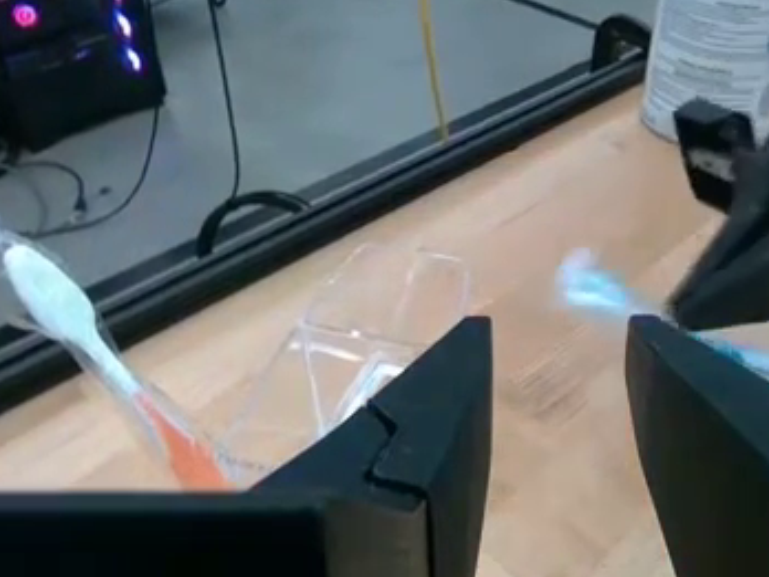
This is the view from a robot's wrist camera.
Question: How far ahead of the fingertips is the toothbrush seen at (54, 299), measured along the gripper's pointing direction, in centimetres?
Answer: 8.2 cm

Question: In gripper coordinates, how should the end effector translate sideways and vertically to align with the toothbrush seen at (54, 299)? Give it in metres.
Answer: 0.132 m left / 0.035 m down

